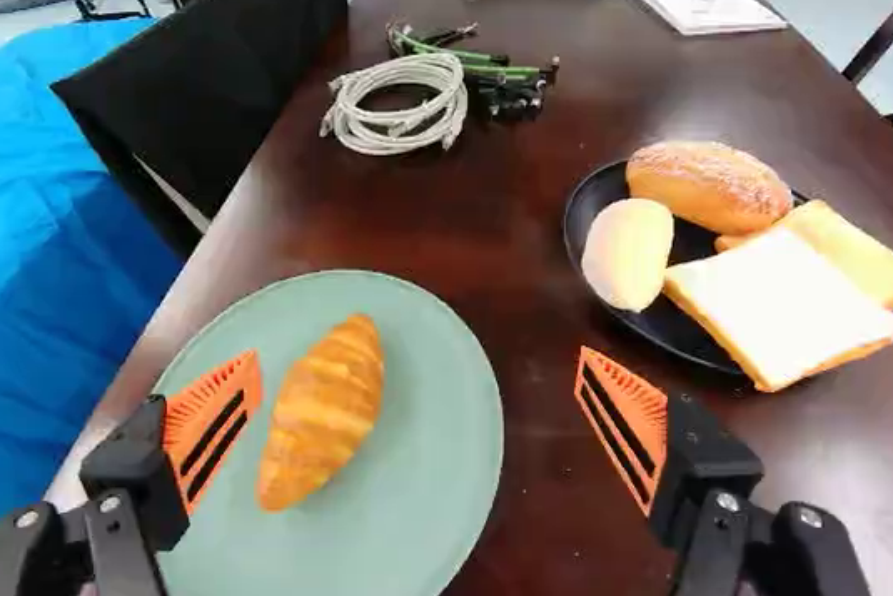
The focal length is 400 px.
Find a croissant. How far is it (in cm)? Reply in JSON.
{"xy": [322, 413], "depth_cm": 25.4}
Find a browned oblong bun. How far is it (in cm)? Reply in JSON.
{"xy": [708, 184], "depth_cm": 34.0}
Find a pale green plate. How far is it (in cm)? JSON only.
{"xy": [443, 523], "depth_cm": 24.0}
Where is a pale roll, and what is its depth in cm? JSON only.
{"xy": [626, 256], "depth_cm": 31.0}
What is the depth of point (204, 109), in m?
0.533
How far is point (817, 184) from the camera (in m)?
0.419
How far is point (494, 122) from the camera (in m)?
0.523
